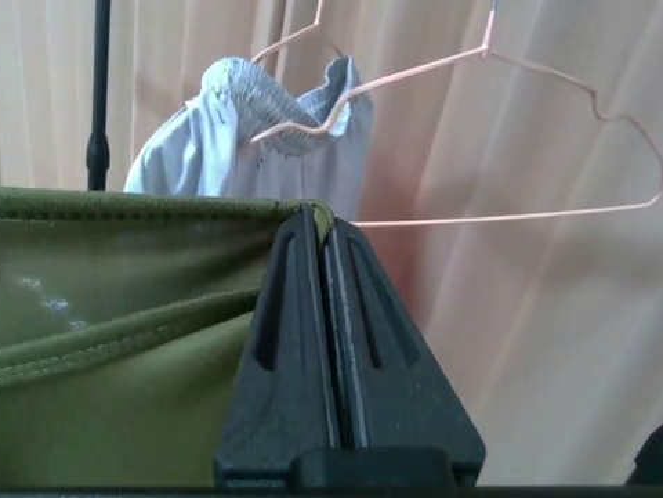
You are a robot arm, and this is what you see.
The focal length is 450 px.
(1) Camera-wise, the spot at pixel column 537, row 419 or the spot at pixel column 662, row 375, which is closer?
Solution: The spot at pixel column 662, row 375.
(2) How far off is the spot at pixel column 475, row 158 from whoever took this picture?
Solution: 64.2 cm.
(3) From where this photo was taken, how far away is the spot at pixel column 557, row 259?
Solution: 64.9 cm.
(4) What's the depth of the spot at pixel column 398, row 25 in this frame?
Solution: 60.8 cm.
(5) Can you tell how far the spot at pixel column 558, row 172 is from the camera?
Solution: 60.5 cm.
(6) What depth does the camera see the spot at pixel column 612, row 383 at?
Solution: 67.6 cm.
